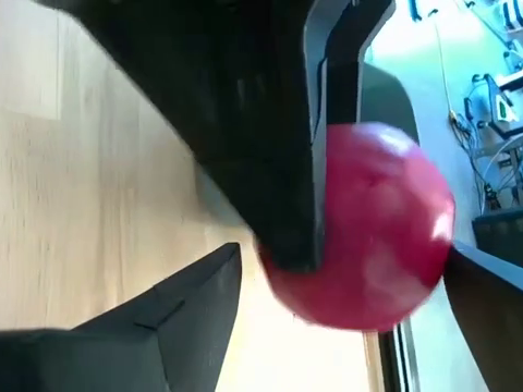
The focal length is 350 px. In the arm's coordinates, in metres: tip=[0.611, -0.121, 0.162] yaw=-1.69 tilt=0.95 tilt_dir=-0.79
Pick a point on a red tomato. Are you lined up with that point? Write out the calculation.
Red tomato: at (390, 203)
Spot straight below the gripper: (347, 257)
Gap right in the picture ~ -0.008 m, after correcting for the viewing angle (in raw pixels, the point is right of the landing spot)
Gap up in the picture ~ 0.010 m
Picture right, in the arm's axes = (cos(yaw), sin(yaw)) = (cos(-1.69), sin(-1.69)) = (-0.119, -0.993)
Picture up, in the arm's axes = (-sin(yaw), cos(yaw)) = (0.993, -0.119)
Move = gap right * picture right + gap up * picture up = -0.008 * (-0.119, -0.993) + 0.010 * (0.993, -0.119) = (0.011, 0.007) m
Goal = tip + move = (0.611, -0.121) + (0.011, 0.007) = (0.622, -0.114) m
Distance to move = sqrt(0.011**2 + 0.007**2) = 0.013 m
Lined up (within 0.02 m)? 0.013 < 0.02, so yes
